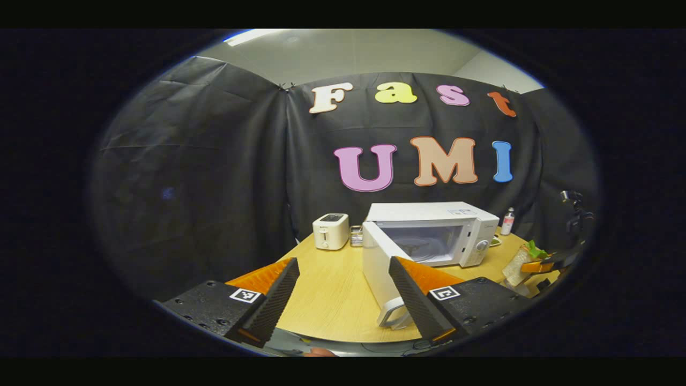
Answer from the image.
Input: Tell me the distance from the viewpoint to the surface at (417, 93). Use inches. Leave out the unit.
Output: 28
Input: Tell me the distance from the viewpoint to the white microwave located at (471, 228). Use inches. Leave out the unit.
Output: 15
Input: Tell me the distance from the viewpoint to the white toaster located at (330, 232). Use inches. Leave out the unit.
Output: 27
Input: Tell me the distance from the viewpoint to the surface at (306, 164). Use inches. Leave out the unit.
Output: 36
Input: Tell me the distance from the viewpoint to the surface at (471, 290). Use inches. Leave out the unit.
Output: 2
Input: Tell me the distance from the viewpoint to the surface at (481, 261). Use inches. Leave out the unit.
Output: 15
